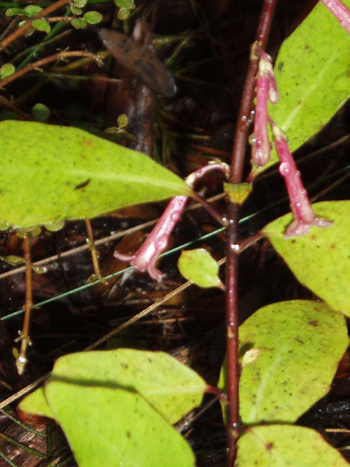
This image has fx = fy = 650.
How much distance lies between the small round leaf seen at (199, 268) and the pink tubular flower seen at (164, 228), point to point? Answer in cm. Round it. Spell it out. one centimetre
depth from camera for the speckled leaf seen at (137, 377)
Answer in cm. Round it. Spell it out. twelve centimetres
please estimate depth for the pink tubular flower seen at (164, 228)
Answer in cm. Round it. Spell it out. thirteen centimetres
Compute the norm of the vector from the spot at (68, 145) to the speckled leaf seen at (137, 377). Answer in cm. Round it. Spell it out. four centimetres
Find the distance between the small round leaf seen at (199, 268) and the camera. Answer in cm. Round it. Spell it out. thirteen centimetres
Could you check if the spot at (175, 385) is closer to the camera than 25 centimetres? yes
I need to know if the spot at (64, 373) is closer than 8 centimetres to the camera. no
